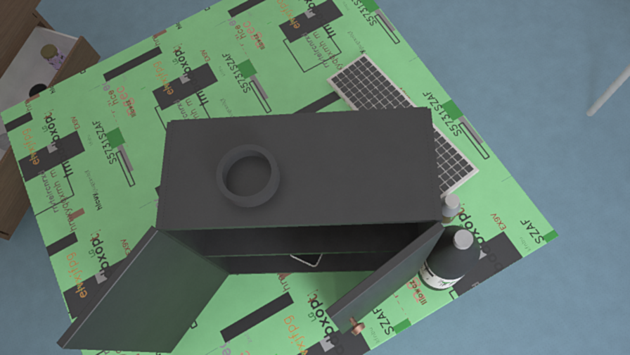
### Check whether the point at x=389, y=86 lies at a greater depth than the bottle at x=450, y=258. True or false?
True

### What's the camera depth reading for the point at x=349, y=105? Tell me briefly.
About 124 centimetres from the camera.

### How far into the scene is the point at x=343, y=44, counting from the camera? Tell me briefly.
133 centimetres.

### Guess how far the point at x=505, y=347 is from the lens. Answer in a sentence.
That's 172 centimetres.

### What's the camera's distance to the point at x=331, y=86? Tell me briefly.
Close to 127 centimetres.

